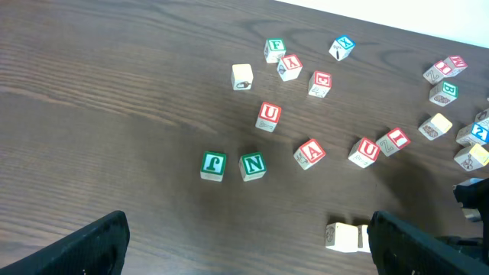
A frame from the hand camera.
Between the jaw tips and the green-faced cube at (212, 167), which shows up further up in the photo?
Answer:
the green-faced cube at (212, 167)
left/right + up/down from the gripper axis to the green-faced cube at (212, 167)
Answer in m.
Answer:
left 0.044 / down 0.107
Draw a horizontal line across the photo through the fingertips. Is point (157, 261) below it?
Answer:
yes
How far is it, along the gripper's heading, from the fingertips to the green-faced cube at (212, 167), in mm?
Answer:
206
